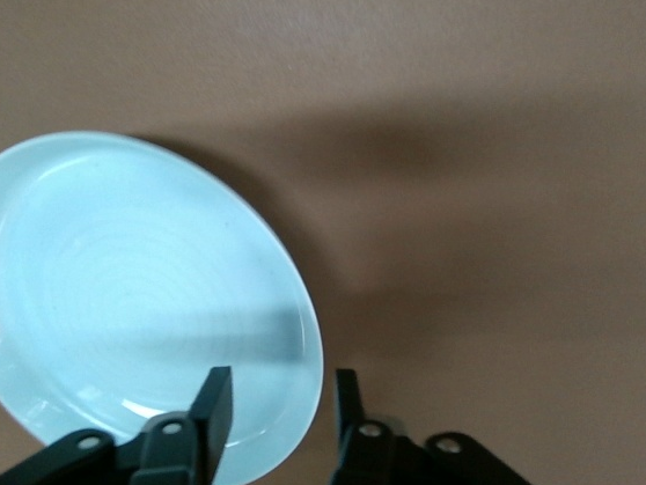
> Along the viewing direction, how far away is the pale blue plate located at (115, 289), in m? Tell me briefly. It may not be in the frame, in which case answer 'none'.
Approximately 0.218 m.
